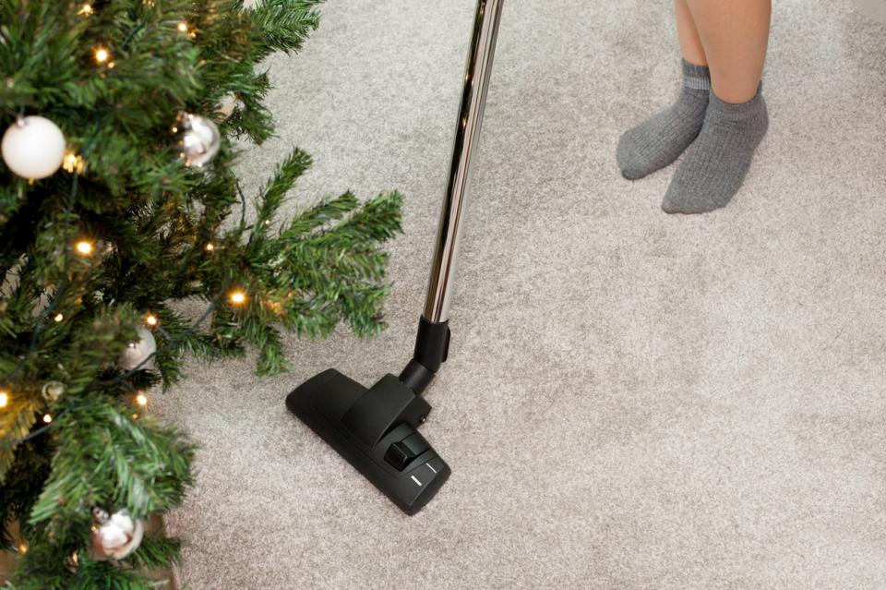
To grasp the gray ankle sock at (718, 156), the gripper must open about 9 cm.
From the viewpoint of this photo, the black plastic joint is 169 cm away.
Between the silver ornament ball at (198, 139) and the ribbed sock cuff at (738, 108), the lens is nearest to the silver ornament ball.
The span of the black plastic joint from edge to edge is 4 cm.
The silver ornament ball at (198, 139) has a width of 5 cm.
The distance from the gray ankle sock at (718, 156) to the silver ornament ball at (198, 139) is 95 cm.
